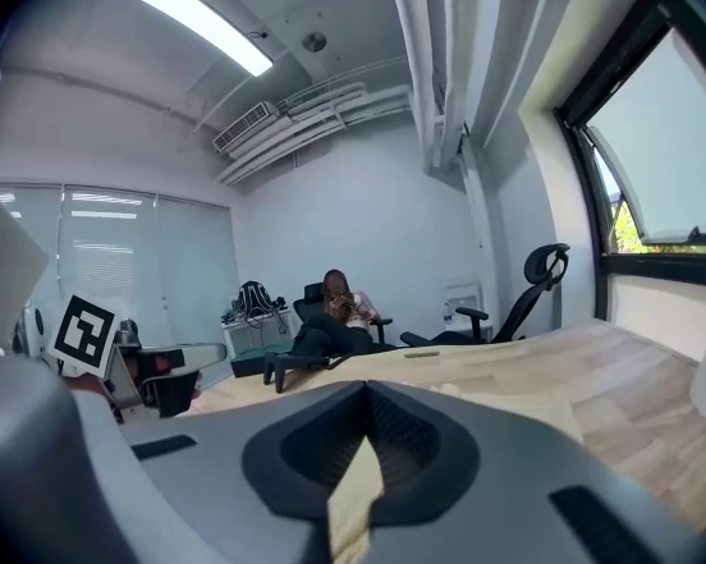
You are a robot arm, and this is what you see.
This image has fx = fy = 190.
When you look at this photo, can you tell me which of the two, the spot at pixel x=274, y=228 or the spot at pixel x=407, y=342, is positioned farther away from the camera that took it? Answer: The spot at pixel x=274, y=228
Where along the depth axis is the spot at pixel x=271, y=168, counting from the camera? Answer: 8.2 feet
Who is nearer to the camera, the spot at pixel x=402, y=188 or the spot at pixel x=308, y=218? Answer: The spot at pixel x=402, y=188
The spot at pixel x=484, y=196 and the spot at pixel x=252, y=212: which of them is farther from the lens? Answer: The spot at pixel x=252, y=212
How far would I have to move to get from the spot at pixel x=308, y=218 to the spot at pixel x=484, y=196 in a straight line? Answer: 6.1 feet
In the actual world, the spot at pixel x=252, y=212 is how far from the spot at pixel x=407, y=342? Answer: 9.0 feet
